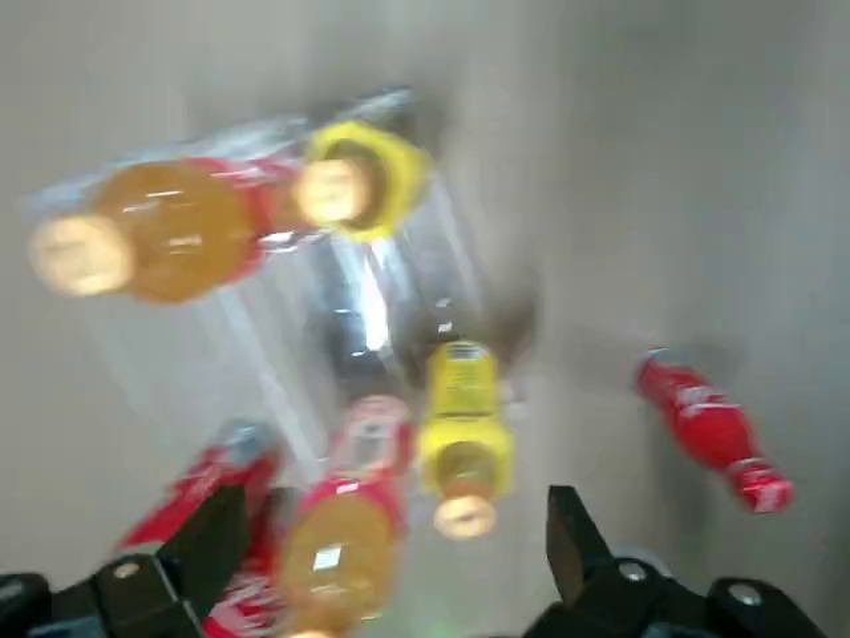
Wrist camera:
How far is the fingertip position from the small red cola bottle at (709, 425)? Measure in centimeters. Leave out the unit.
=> 30.3
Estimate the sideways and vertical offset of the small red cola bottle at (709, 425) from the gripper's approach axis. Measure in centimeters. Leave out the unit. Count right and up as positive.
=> [20.9, -4.8]
